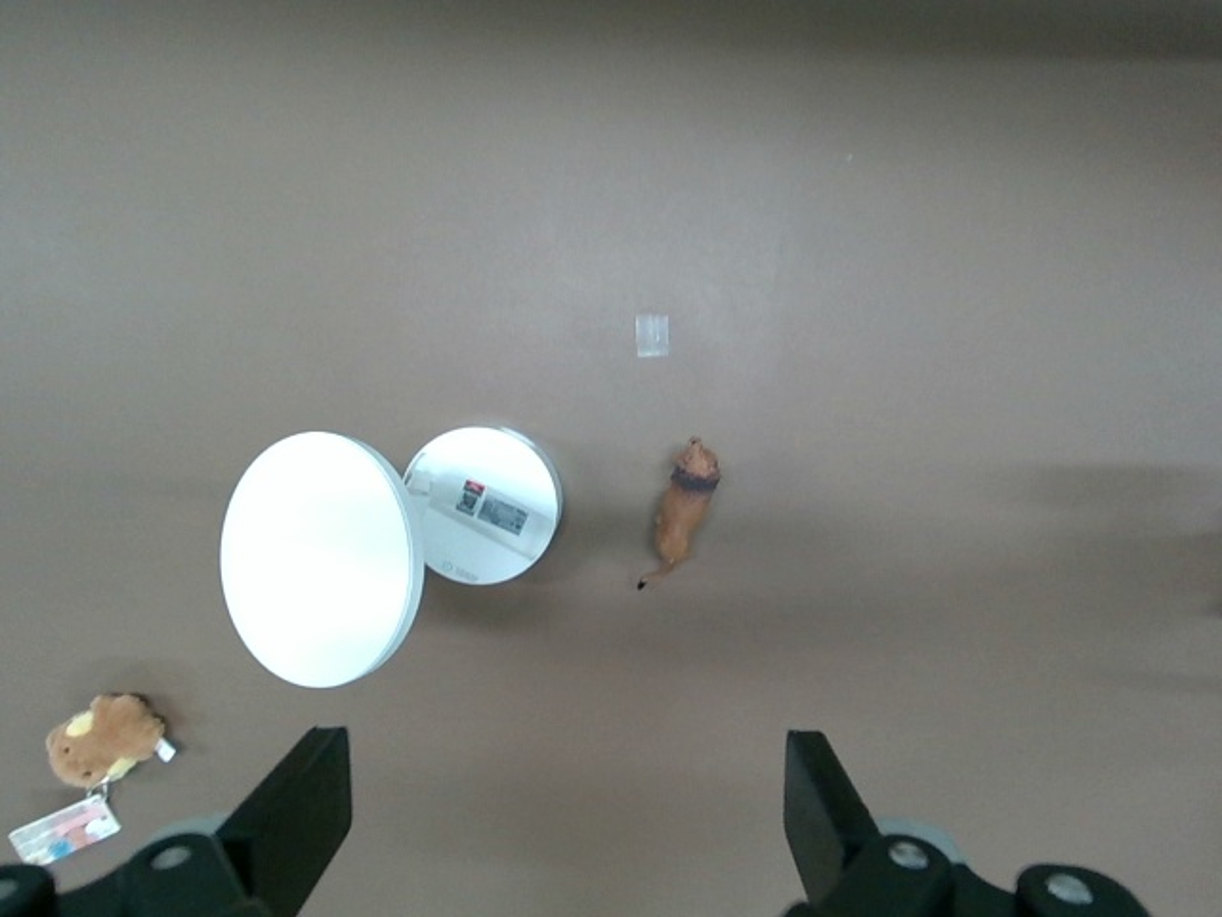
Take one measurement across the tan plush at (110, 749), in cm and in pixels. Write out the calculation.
Actual size ≈ 5.6 cm
Edge pixels: (84, 714), (127, 772)
Size in pixels = √((127 - 84)² + (772 - 714)²) = 72 px
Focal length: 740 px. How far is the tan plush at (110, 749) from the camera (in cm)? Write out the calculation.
Distance from the camera = focal length · actual size / size in pixels = 740 · 5.6 / 72 = 57.6 cm
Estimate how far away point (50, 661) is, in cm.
59.5
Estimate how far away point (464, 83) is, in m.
0.538
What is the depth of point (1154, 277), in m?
0.547
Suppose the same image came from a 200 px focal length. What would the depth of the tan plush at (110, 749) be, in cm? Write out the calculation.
Distance from the camera = focal length · actual size / size in pixels = 200 · 5.6 / 72 = 15.6 cm
